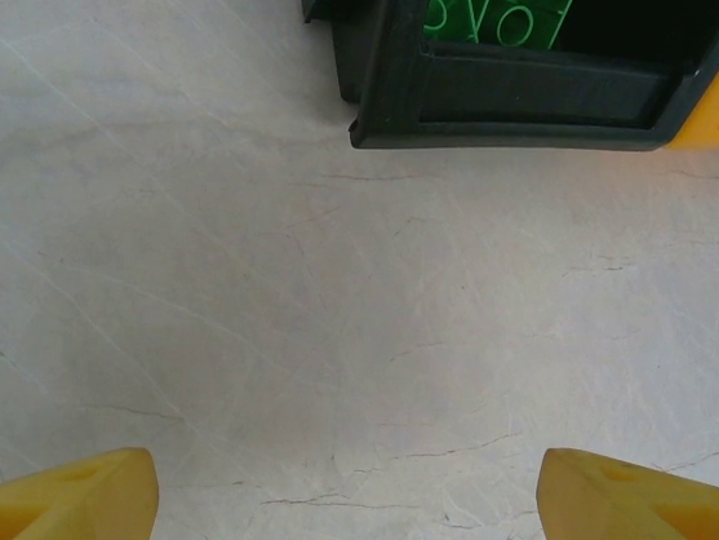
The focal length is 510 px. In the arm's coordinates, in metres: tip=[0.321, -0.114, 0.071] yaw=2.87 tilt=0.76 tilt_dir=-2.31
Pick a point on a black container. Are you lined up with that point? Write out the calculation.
Black container: at (648, 39)
Spot straight below the gripper: (271, 450)
Gap right in the image ~ 0.117 m
Gap up in the image ~ 0.132 m
Image right, in the arm's axes = (cos(yaw), sin(yaw)) = (cos(2.87), sin(2.87)) = (-0.963, 0.268)
Image up, in the arm's axes = (-sin(yaw), cos(yaw)) = (-0.268, -0.963)
Move = gap right * image right + gap up * image up = 0.117 * (-0.963, 0.268) + 0.132 * (-0.268, -0.963) = (-0.148, -0.096) m
New position = tip + move = (0.321, -0.114) + (-0.148, -0.096) = (0.173, -0.210) m
Distance to move = sqrt((-0.148)**2 + (-0.096)**2) = 0.176 m
Lined up (within 0.02 m)? 0.176 >= 0.02, so no
